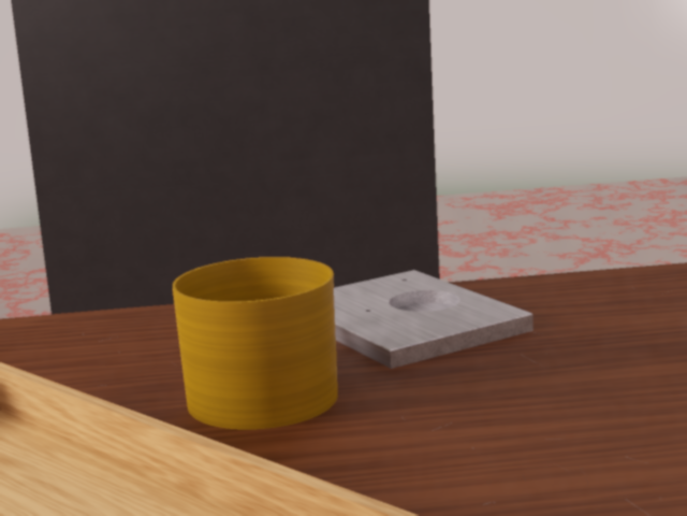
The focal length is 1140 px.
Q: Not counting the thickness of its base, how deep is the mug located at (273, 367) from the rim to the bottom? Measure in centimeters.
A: approximately 6 cm
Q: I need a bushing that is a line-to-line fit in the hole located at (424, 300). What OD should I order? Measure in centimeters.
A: approximately 5 cm
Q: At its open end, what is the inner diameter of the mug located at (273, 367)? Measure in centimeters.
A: approximately 8 cm
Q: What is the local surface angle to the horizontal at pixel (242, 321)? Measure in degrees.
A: approximately 89°
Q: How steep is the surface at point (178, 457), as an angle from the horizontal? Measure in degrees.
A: approximately 90°
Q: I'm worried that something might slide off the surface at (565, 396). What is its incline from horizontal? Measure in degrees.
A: approximately 0°
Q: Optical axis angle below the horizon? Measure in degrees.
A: approximately 15°
